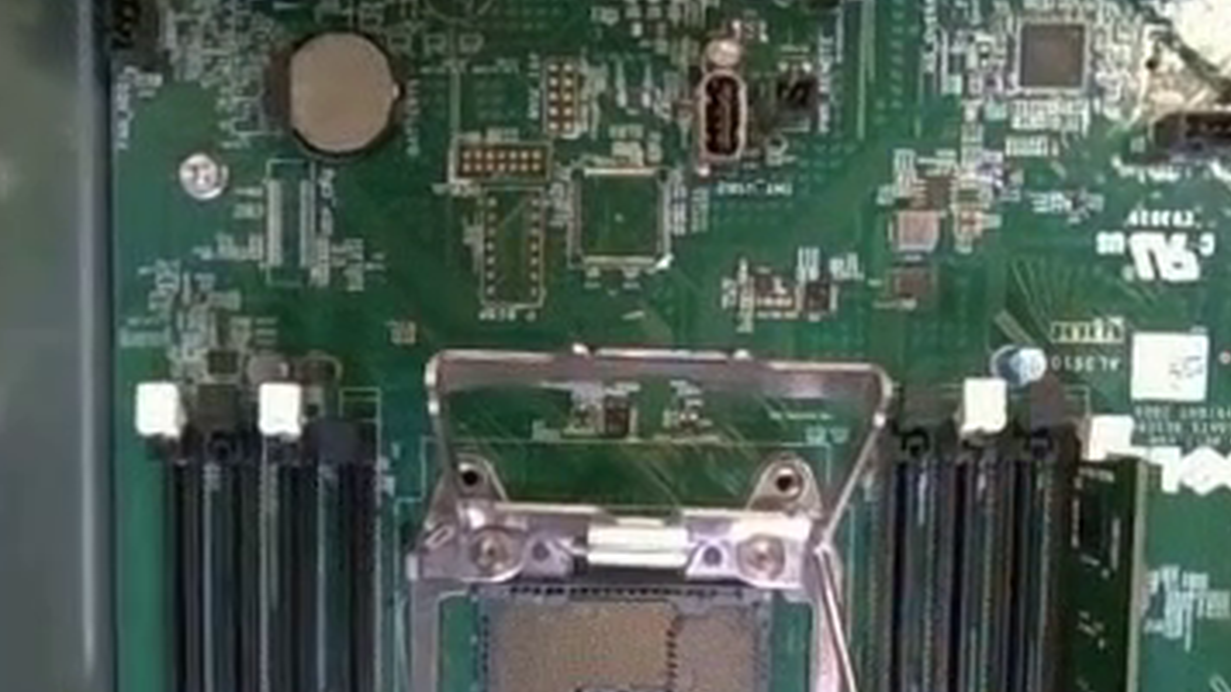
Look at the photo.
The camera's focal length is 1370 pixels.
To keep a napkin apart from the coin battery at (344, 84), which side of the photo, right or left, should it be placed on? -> right
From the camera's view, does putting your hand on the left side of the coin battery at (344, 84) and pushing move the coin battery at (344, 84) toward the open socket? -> yes
